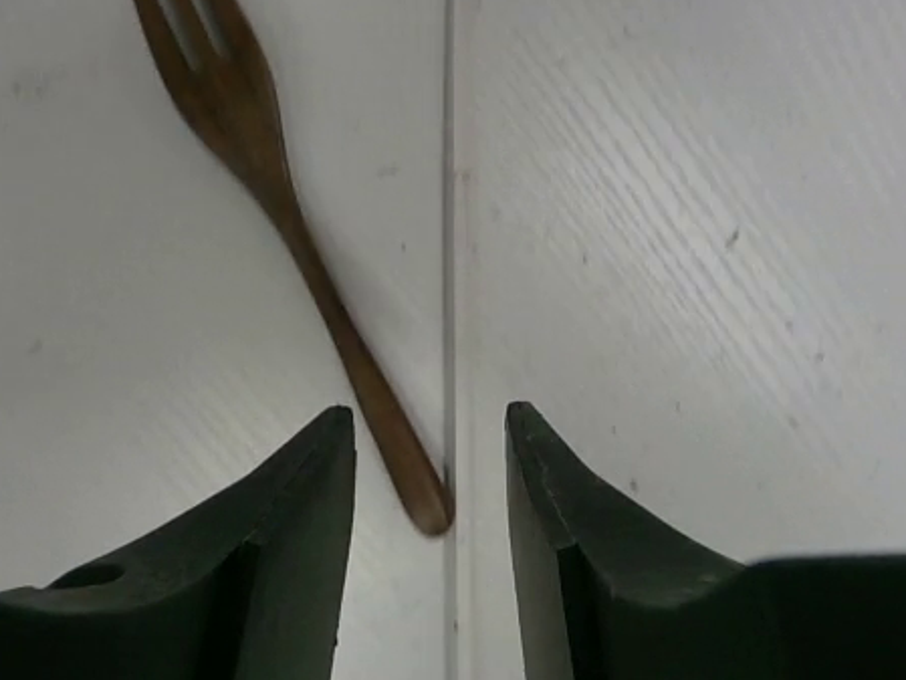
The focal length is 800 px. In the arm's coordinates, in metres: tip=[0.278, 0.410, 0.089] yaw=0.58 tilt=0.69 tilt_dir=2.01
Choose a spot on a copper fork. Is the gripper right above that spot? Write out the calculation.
Copper fork: at (218, 79)
Spot straight below the gripper: (411, 347)
Offset right in the picture ≈ -0.044 m
Offset up in the picture ≈ 0.067 m
Picture right, in the arm's axes = (cos(yaw), sin(yaw)) = (cos(0.58), sin(0.58)) = (0.836, 0.548)
Picture up, in the arm's axes = (-sin(yaw), cos(yaw)) = (-0.548, 0.836)
Move = offset right × picture right + offset up × picture up = -0.044 × (0.836, 0.548) + 0.067 × (-0.548, 0.836) = (-0.074, 0.032) m
Target = tip + move = (0.278, 0.410) + (-0.074, 0.032) = (0.204, 0.442) m
Length of the move = √((-0.074)² + 0.032²) = 0.081 m
Lined up (within 0.02 m)? 0.081 ≥ 0.02, so no
